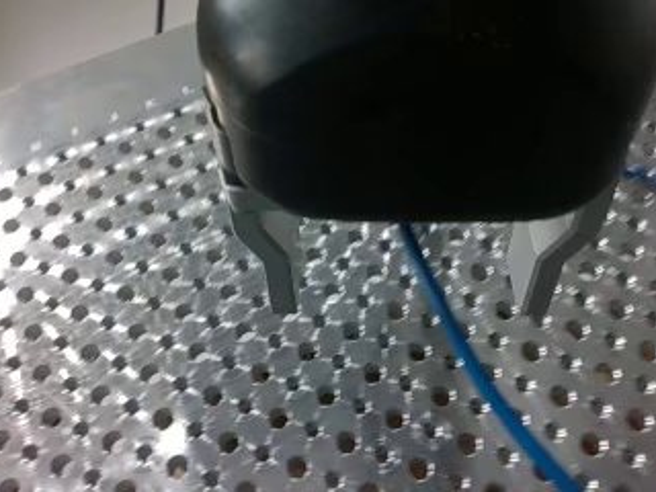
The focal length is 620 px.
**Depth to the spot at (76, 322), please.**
Around 10.7 inches.

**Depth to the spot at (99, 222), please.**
Around 11.7 inches.

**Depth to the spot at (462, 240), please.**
Around 10.6 inches.

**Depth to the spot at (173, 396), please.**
Around 9.8 inches.

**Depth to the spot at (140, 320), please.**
Around 10.6 inches.

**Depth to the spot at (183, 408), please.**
Around 9.7 inches.

